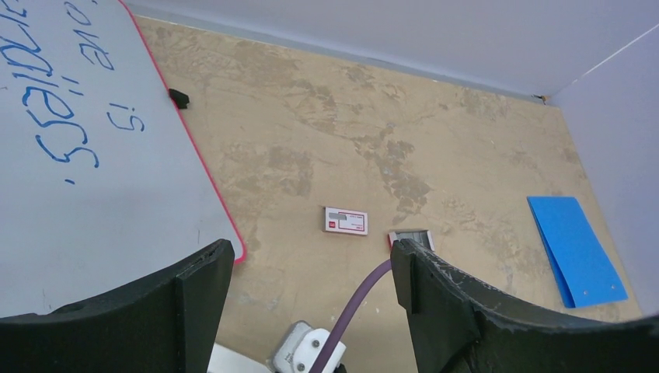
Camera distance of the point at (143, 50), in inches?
About 18.3 inches
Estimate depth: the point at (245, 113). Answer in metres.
About 0.534 metres
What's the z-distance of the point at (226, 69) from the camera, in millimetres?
About 553 millimetres
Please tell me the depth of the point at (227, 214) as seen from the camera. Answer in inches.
About 17.6 inches
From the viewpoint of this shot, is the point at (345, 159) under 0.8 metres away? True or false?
True
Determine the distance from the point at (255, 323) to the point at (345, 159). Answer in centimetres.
About 29.1 centimetres
